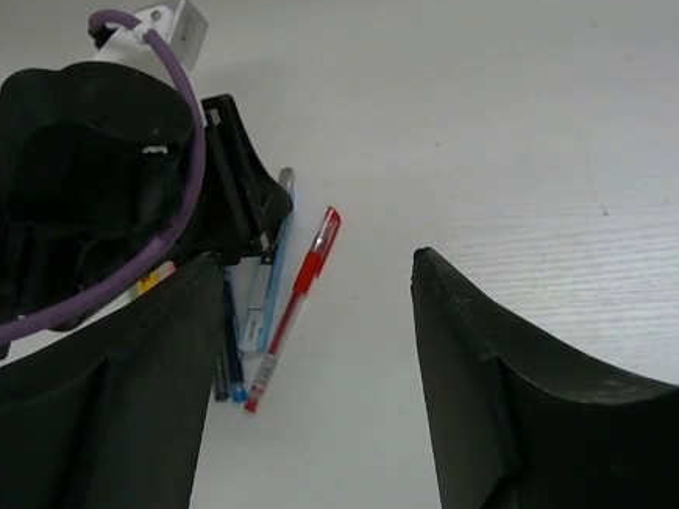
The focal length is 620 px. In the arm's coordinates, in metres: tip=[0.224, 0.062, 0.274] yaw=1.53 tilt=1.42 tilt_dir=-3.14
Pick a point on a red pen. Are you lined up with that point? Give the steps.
Red pen: pixel (323, 241)
Spot straight below the gripper: (455, 432)
Gap right in the image ≈ -0.078 m
Gap up in the image ≈ 0.131 m
Image right, in the arm's axes = (cos(yaw), sin(yaw)) = (cos(1.53), sin(1.53)) = (0.041, 0.999)
Image up, in the arm's axes = (-sin(yaw), cos(yaw)) = (-0.999, 0.041)
Move = gap right * image right + gap up * image up = -0.078 * (0.041, 0.999) + 0.131 * (-0.999, 0.041) = (-0.134, -0.073) m
Target = tip + move = (0.224, 0.062) + (-0.134, -0.073) = (0.090, -0.011) m
Length of the move = sqrt((-0.134)^2 + (-0.073)^2) = 0.153 m
Lined up (within 0.02 m)? 0.153 >= 0.02, so no
